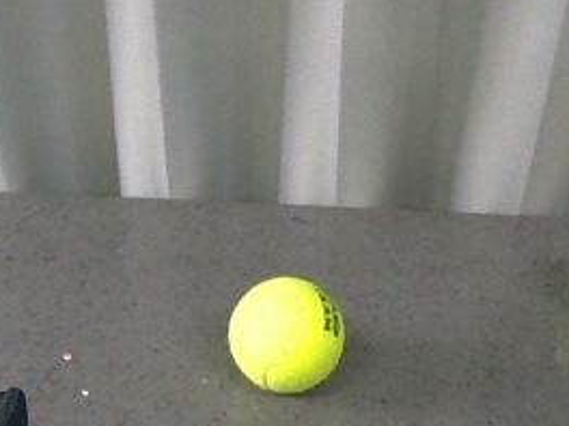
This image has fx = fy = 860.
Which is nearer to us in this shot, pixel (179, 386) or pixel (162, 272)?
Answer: Pixel (179, 386) is nearer the lens.
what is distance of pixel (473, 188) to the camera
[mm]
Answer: The camera is 712 millimeters from pixel (473, 188).
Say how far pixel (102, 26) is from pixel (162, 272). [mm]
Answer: roughly 194 millimeters
